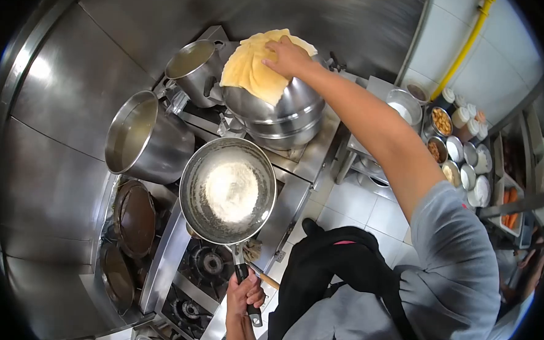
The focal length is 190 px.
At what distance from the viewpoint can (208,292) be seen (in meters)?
0.773

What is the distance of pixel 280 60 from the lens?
0.397 meters

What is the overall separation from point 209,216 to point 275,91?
406 millimetres

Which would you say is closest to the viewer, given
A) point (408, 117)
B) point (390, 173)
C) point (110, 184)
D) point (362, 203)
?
point (390, 173)

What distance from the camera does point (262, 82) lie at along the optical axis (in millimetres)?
506

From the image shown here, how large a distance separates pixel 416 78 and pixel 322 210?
112.5cm

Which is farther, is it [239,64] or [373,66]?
[373,66]

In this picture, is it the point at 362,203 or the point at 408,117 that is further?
the point at 362,203

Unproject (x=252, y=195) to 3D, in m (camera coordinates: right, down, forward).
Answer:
(-0.054, 0.069, 0.508)

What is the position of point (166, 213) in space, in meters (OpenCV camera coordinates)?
(-0.523, 0.214, 0.817)

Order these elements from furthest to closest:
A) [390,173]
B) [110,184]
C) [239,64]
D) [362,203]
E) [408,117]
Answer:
[362,203] > [110,184] > [408,117] > [239,64] > [390,173]

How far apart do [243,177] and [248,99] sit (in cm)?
28.0

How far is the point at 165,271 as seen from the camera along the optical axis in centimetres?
80.8

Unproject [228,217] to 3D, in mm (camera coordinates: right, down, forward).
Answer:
(-119, 130, 497)

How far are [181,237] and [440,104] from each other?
4.689 feet

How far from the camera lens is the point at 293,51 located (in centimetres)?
38.2

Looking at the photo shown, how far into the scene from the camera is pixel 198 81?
2.339 feet

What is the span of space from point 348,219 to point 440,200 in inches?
48.59

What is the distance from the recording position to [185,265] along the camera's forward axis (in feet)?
2.695

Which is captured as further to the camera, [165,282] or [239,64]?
[165,282]

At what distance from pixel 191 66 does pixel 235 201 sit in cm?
62.2

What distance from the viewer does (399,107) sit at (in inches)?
26.60

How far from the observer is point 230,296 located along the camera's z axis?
1.115 ft
